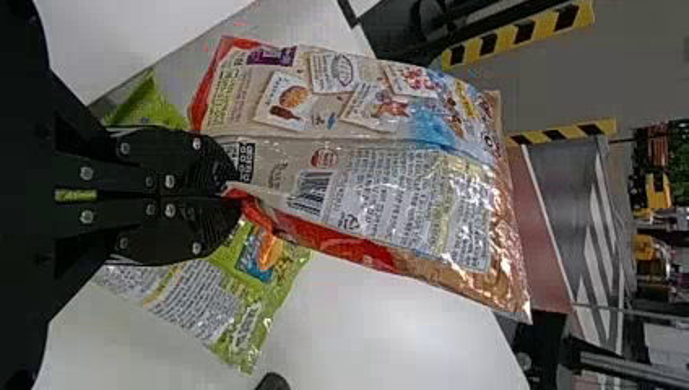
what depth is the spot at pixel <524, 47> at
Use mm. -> Looks like 1881 mm.
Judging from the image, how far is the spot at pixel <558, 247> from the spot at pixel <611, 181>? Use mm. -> It comes to 4508 mm.
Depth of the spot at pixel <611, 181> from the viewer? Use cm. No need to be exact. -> The spot at pixel <611, 181> sits about 717 cm away.
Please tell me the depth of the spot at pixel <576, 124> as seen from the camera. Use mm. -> Its depth is about 1976 mm.
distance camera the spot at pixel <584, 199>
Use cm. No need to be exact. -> The depth is 514 cm.
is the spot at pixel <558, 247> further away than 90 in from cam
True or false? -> True
